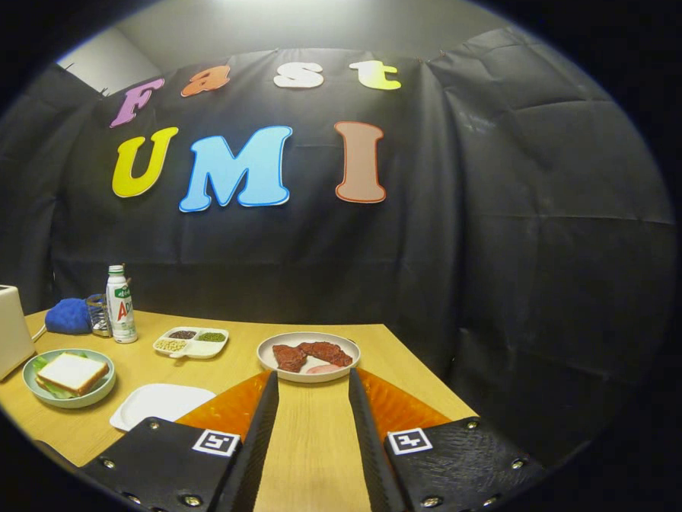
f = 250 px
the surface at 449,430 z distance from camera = 0.06 meters
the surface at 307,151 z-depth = 0.66 meters
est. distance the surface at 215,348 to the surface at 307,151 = 0.64 meters
